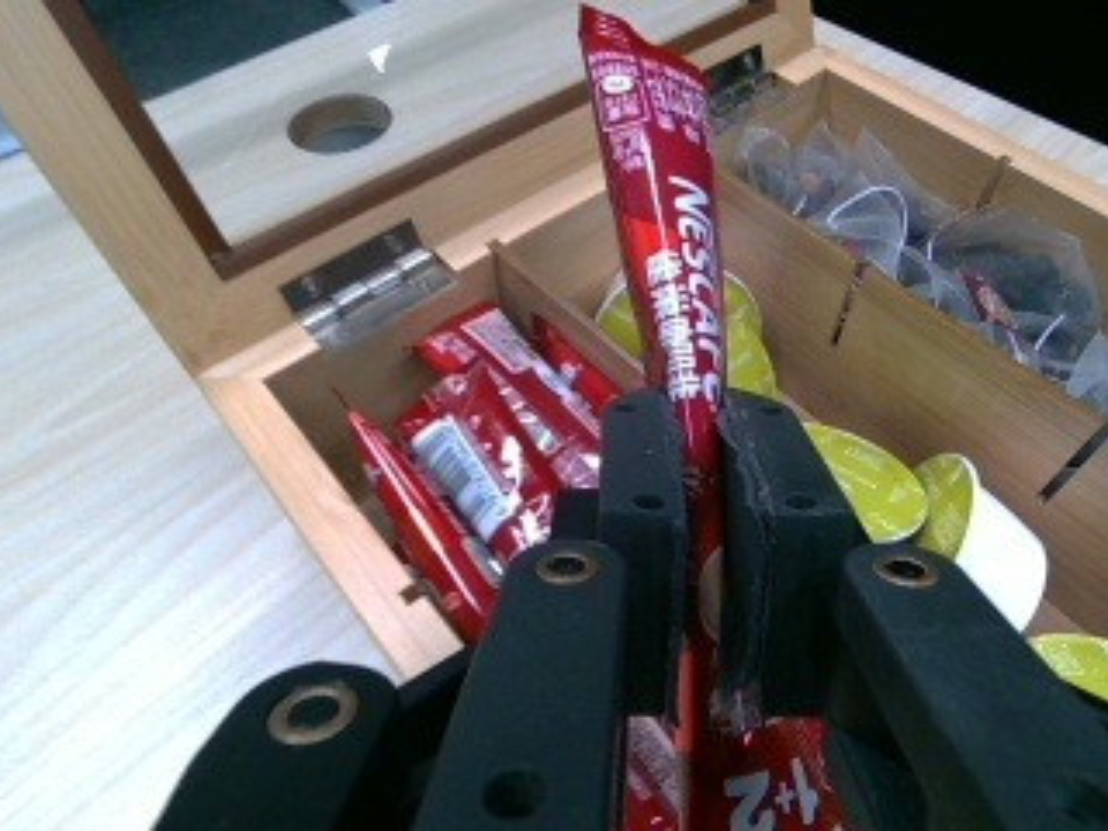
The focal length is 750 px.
Q1. 2 inches: is the hinge near (368, 285) wider than that? Write 1 for yes and 0 for no.
A1. 0

Q2. Depth of the hinge near (368, 285) from the viewer, in inches? Roughly is fine. Just the number.
A2. 8

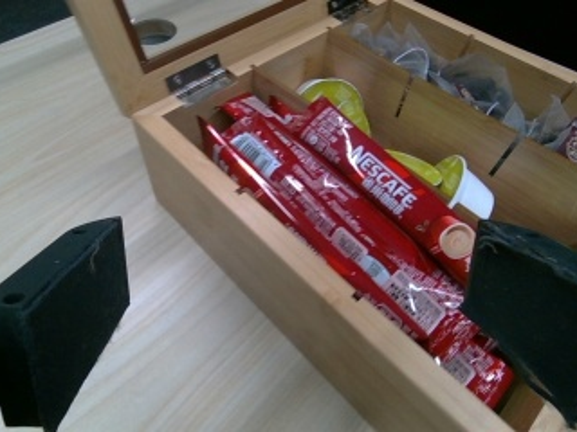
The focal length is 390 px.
Q3. Depth of the wooden tea box from the viewer, in inches? Roughly is fine. Just the number.
A3. 10

